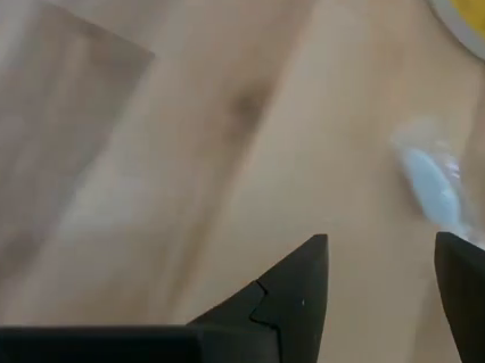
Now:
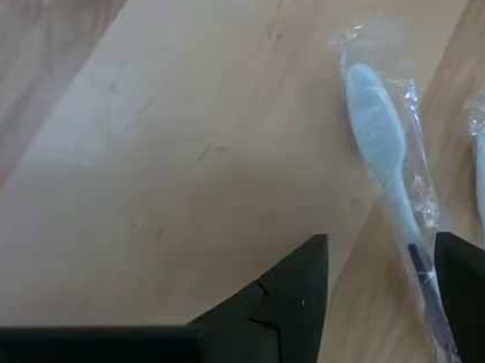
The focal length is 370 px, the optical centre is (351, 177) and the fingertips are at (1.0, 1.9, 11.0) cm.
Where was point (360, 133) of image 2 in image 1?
[424, 198]
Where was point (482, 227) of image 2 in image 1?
out of view
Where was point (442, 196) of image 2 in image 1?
out of view
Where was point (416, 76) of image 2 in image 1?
[451, 151]
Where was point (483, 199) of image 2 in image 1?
out of view
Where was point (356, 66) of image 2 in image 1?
[412, 151]
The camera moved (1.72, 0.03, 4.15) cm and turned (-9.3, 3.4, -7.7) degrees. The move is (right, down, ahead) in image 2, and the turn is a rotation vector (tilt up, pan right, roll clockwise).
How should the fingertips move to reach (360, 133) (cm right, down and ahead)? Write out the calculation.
Same point in image 1: (424, 198)
Lens distortion: small
With the camera's turn undone = (424, 198) rotated by (9.3, -3.4, 7.7) degrees = (402, 146)
Shift in x = 402 - 360 = 42 px
Pixels from centre = 402 - 351 = 51 px
Depth = (focal length * move right - pixels from centre * move ahead) / shift = (370 * 1.72 - 51 * 4.15) / 42 = (636.4 - 211.65) / 42 = 424.75 / 42 = 10.1 cm
Right of the camera = (x - centre x) * depth / focal length = (360 - 351) * 10.1 / 370 = 0.2 cm
Down from the camera = (y - centre y) * depth / focal length = (133 - 177) * 10.1 / 370 = -1.2 cm
From the fingertips = (right, down, depth) - fingertips = (0.2, -1.2, 10.1) - (1.0, 1.9, 11.0) = (-0.8, -3.1, -0.9) cm
Between the fingers? no
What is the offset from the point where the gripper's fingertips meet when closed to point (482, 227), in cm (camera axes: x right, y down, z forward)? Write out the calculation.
Same point in image 1: out of view, so can't triangulate
Depth ~ 13.9 cm
Right of the camera = (x - centre x) * depth / focal length = (482 - 351) * 13.9 / 370 = 4.9 cm
Down from the camera = (y - centre y) * depth / focal length = (227 - 177) * 13.9 / 370 = 1.9 cm
From the fingertips = (right, down, depth) - fingertips = (4.9, 1.9, 13.9) - (1.0, 1.9, 11.0) = (3.9, 0.0, 2.9) cm
Between the fingers? no
